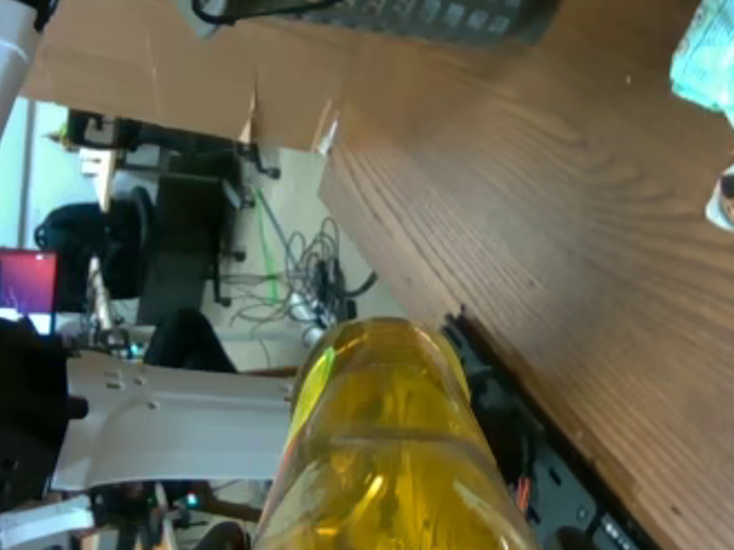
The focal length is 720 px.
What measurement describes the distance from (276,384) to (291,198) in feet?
10.511

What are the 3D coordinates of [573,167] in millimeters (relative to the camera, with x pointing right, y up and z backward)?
(167, 86, -572)

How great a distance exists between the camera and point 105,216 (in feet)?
13.974

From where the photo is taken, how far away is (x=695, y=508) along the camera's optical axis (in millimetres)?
442

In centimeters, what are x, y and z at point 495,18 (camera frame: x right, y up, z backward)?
(10.3, 20.3, -57.2)

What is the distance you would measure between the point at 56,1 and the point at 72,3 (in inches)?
24.39

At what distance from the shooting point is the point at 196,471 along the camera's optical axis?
1.444ft

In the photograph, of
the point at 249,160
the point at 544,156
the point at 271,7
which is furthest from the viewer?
the point at 249,160

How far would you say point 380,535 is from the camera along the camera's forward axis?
0.075 metres

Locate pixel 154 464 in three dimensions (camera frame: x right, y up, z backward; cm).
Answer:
(-12.3, -11.0, -42.2)

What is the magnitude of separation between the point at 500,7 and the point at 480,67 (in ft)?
0.449

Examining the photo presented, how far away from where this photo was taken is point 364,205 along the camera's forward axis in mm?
915

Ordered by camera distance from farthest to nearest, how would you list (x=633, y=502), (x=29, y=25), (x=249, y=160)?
(x=249, y=160)
(x=633, y=502)
(x=29, y=25)

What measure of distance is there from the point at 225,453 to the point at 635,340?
29.1 centimetres

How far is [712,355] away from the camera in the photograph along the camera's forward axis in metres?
0.440

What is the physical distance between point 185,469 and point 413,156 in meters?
0.479

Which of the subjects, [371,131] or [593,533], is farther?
[371,131]

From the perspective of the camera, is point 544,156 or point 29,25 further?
point 544,156

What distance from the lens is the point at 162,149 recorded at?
4355 mm

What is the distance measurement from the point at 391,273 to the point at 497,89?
253 millimetres

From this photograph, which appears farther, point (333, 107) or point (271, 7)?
point (333, 107)

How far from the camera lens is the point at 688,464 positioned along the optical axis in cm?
45.0

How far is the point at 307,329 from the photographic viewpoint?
131.41 inches
